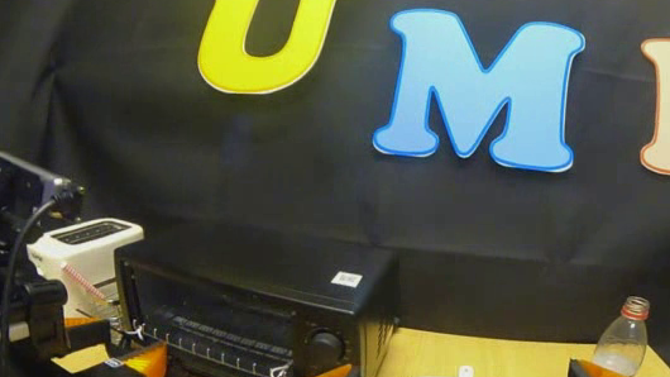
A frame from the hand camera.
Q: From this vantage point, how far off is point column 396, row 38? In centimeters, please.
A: 68.5 cm
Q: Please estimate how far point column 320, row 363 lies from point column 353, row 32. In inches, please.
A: 24.5 in
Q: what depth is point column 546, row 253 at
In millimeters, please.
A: 613 mm
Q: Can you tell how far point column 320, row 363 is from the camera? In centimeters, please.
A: 37.9 cm
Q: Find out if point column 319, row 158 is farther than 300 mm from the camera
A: yes
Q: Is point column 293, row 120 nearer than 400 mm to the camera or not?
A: no
